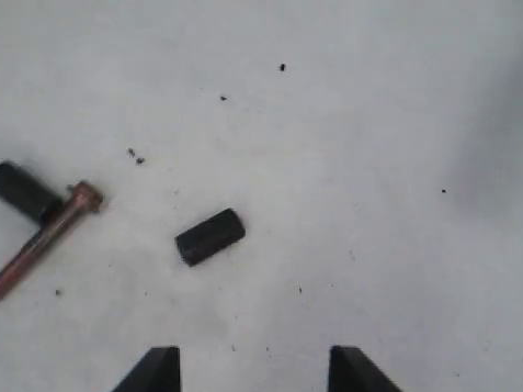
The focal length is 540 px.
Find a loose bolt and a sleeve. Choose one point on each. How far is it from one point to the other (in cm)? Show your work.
Loose bolt: at (40, 245), depth ≈ 26.3 cm
Sleeve: at (22, 189), depth ≈ 26.6 cm
Difference across the image ≈ 2.9 cm
Depth difference = 26.6 - 26.3 = 0.3 cm
Straight-line distance = √(difference across the image² + depth difference²) = √(2.9² + 0.3²) = 2.9 cm
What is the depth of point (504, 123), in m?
0.330
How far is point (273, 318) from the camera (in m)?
0.278
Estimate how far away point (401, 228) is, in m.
0.302
